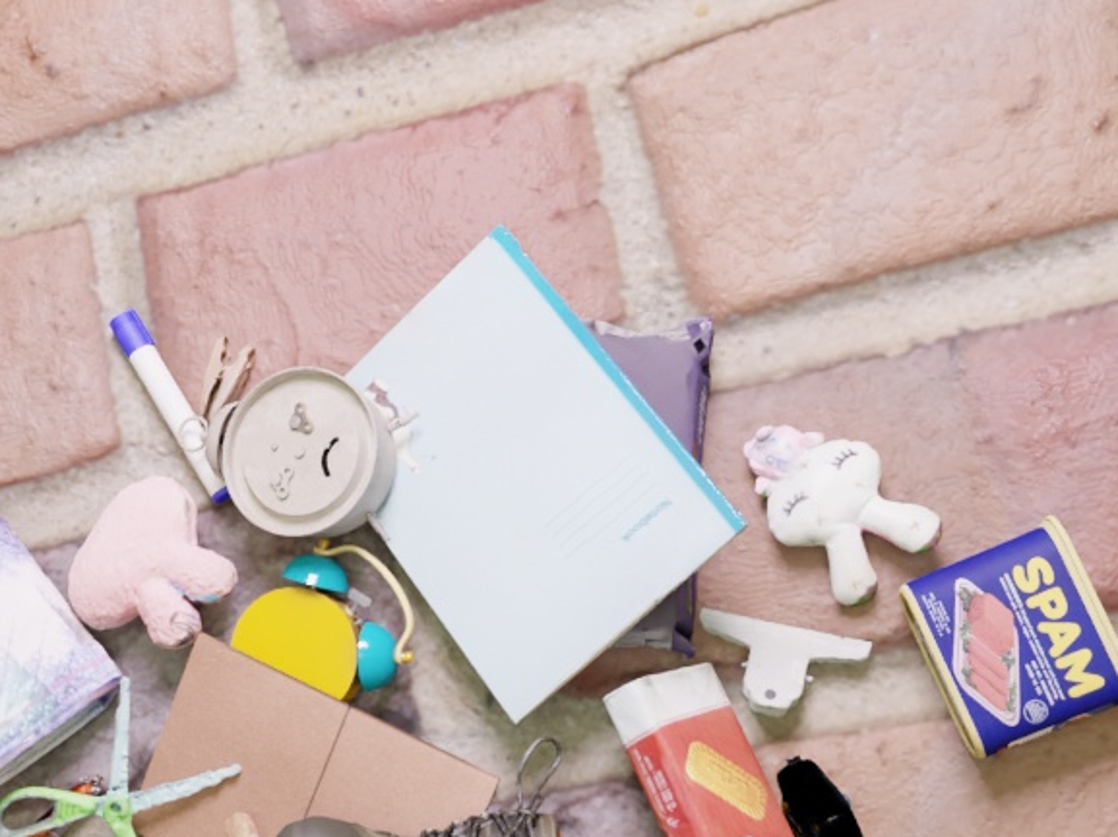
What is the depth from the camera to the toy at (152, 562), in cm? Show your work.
Edges: (188, 490), (87, 625)
Real size parallel to the image plane ≈ 10.8 cm
Size in the image = √((188 - 87)² + (625 - 490)²) = 169 px
Focal length ≈ 1780 px
Distance from the camera = focal length × real size / size in the image = 1780 × 10.8 / 169 = 113.8 cm
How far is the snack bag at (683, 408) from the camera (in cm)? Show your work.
Edges: (650, 332), (657, 649)
Real size parallel to the image plane ≈ 19.2 cm
Size in the image = √((657 - 650)² + (649 - 332)²) = 317 px
Distance from the camera = focal length × real size / size in the image = 1780 × 19.2 / 317 = 107.8 cm
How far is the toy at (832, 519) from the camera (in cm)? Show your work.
Edges: (744, 444), (877, 583)
Real size parallel to the image plane ≈ 11.5 cm
Size in the image = √((877 - 744)² + (583 - 444)²) = 192 px
Distance from the camera = focal length × real size / size in the image = 1780 × 11.5 / 192 = 106.6 cm
